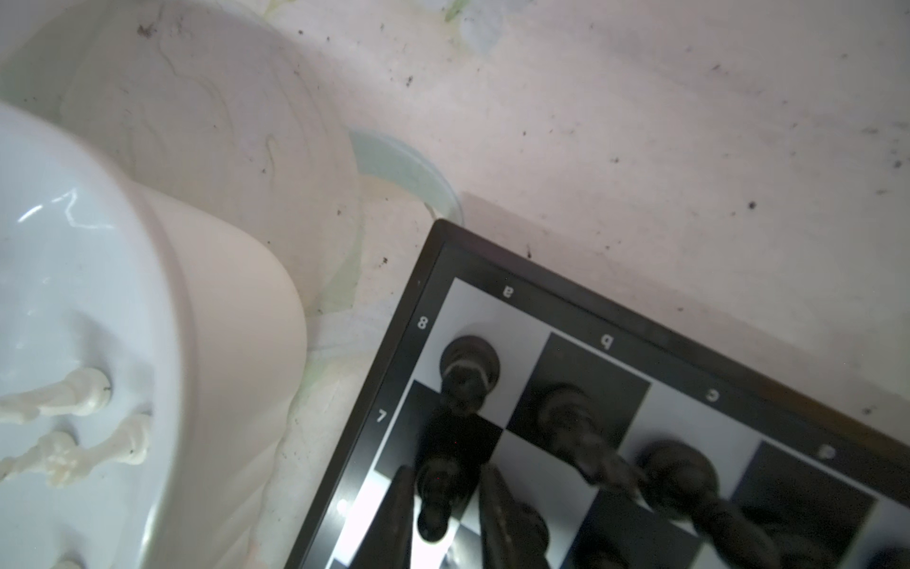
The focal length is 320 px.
Compute the distance along the gripper's forward axis from the finger tips to the white pawn at <77, 396>. I need it in centimeters. -> 4.0cm
teleop check: sideways distance from claw to the white pawn at <77, 396>? I need it in centimeters. -> 14.9cm left
